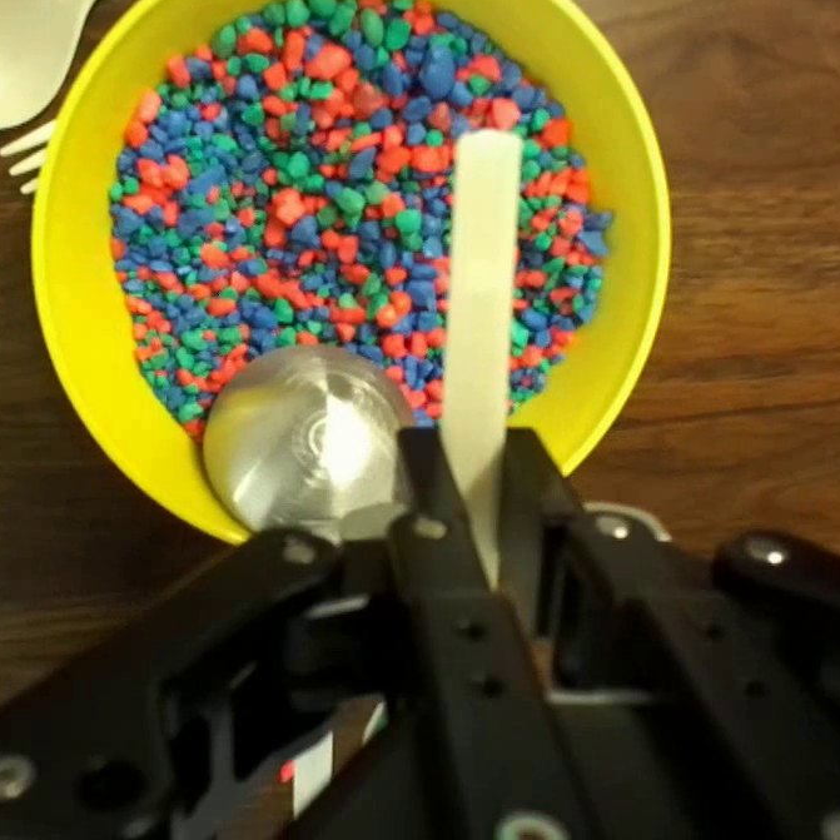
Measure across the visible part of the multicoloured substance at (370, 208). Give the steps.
Physical size ~ 14.2 cm
Edges: (113, 221), (589, 197)
Size in pixels = sqrt((589 - 113)**2 + (221 - 197)**2) = 477 px
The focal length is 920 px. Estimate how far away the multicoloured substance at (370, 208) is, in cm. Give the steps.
Depth = focal length * physical size / size in pixels = 920 * 14.2 / 477 = 27.4 cm
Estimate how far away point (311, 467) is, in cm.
25.9
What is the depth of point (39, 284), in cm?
24.3
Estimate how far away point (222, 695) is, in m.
0.102
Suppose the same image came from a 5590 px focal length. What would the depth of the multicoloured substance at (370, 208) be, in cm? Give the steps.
Depth = focal length * physical size / size in pixels = 5590 * 14.2 / 477 = 166.4 cm
